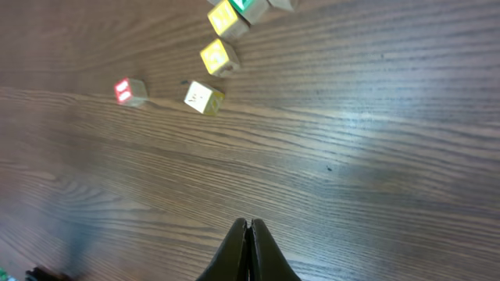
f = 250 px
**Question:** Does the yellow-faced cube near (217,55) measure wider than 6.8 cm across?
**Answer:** No

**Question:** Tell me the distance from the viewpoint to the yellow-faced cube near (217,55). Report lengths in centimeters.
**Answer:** 28.7

